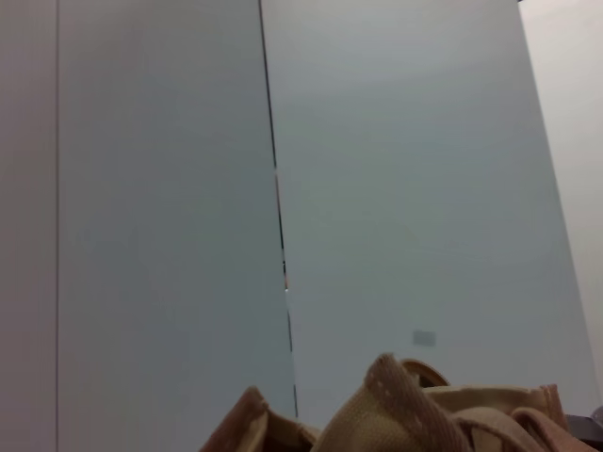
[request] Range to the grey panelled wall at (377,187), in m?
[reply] Its depth is about 0.918 m.
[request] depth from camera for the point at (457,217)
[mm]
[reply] It's about 851 mm away.
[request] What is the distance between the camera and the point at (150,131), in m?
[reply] Roughly 0.749 m from the viewpoint.
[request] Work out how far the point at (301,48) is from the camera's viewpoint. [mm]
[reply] Somewhere near 1023 mm.
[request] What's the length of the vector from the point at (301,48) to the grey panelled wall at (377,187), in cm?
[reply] About 30.1 cm, straight-line.
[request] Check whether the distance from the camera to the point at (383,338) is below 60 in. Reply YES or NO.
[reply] YES
